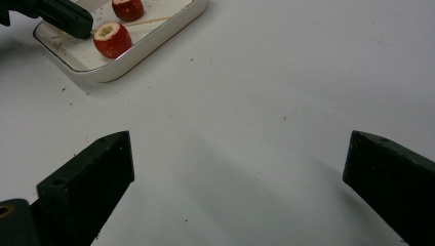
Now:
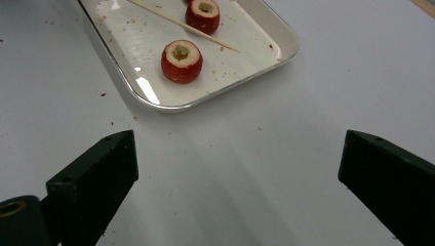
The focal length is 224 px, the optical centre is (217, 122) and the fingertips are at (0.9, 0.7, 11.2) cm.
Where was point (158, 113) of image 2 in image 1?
[104, 83]
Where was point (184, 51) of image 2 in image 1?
[108, 29]
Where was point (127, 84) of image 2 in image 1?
[68, 67]
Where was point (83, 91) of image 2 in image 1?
[49, 93]
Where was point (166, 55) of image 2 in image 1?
[94, 37]
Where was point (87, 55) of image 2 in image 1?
[48, 70]
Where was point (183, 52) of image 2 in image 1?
[108, 30]
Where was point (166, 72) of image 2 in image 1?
[100, 50]
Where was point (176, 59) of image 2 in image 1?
[103, 36]
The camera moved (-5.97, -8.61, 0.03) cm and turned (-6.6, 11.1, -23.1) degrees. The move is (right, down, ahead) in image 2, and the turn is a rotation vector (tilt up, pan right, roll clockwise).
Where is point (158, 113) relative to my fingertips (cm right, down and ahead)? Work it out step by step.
In image 1: (104, 83)
Lens distortion: small
Without the rotation = (104, 83) rotated by (6.6, -11.1, 23.1) degrees = (73, -9)
Parallax in y = -9 − 113 = -122 px
Pixels from centre = -9 − 122 = -131 px
Depth = (focal length × move down − pixels from centre × move ahead) ÷ parallax = (224 × (-8.61) − (-131) × 0.03) ÷ (-122) = (-1928.64 − (-3.93)) ÷ (-122) = -1924.71 ÷ (-122) = 15.8 cm
Right of the camera = (x − centre x) × depth ÷ focal length = (158 − 217) × 15.8 ÷ 224 = -4.2 cm
Down from the camera = (y − centre y) × depth ÷ focal length = (113 − 122) × 15.8 ÷ 224 = -0.6 cm
Offset = (right, down, depth) − fingertips = (-4.2, -0.6, 15.8) − (0.9, 0.7, 11.2) = (-5.1, -1.3, 4.6) cm
Between the fingers? no
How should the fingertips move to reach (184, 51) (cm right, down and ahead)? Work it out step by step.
In image 1: (108, 29)
Lens distortion: small
Without the rotation = (108, 29) rotated by (6.6, -11.1, 23.1) degrees = (101, -67)
Parallax in y = -67 − 51 = -118 px
Pixels from centre = -67 − 122 = -189 px
Depth = (focal length × move down − pixels from centre × move ahead) ÷ parallax = (224 × (-8.61) − (-189) × 0.03) ÷ (-118) = (-1928.64 − (-5.67)) ÷ (-118) = -1922.97 ÷ (-118) = 16.3 cm
Right of the camera = (x − centre x) × depth ÷ focal length = (184 − 217) × 16.3 ÷ 224 = -2.4 cm
Down from the camera = (y − centre y) × depth ÷ focal length = (51 − 122) × 16.3 ÷ 224 = -5.2 cm
Offset = (right, down, depth) − fingertips = (-2.4, -5.2, 16.3) − (0.9, 0.7, 11.2) = (-3.3, -5.9, 5.1) cm
Between the fingers? no
